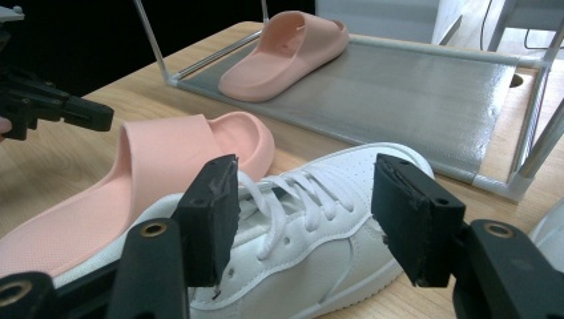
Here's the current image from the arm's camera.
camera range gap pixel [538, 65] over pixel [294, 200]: 0.210 m
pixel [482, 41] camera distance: 1.761 m
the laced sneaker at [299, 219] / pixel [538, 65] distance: 0.427 m
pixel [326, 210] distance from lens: 0.157 m
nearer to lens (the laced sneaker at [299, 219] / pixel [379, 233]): the laced sneaker at [299, 219]
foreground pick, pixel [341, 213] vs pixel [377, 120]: pixel [341, 213]
